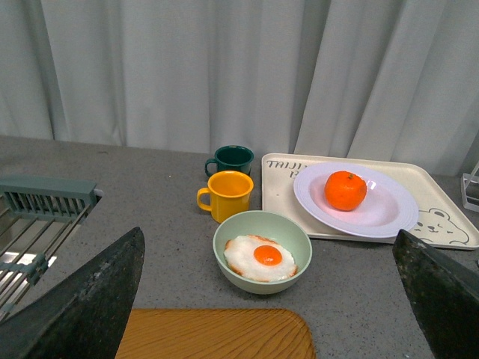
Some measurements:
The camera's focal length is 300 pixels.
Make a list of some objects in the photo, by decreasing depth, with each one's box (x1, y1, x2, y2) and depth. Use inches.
1. dark green mug: [204, 145, 254, 177]; 24.5 in
2. metal dish rack: [0, 175, 103, 322]; 24.3 in
3. light purple plate: [293, 162, 419, 238]; 22.7 in
4. beige tray: [262, 153, 479, 250]; 21.8 in
5. yellow mug: [197, 171, 254, 223]; 21.4 in
6. orange fruit: [324, 171, 367, 211]; 21.0 in
7. light green bowl: [213, 210, 312, 295]; 18.1 in
8. fried egg: [224, 235, 298, 282]; 16.9 in
9. brown wooden board: [116, 309, 316, 359]; 13.6 in

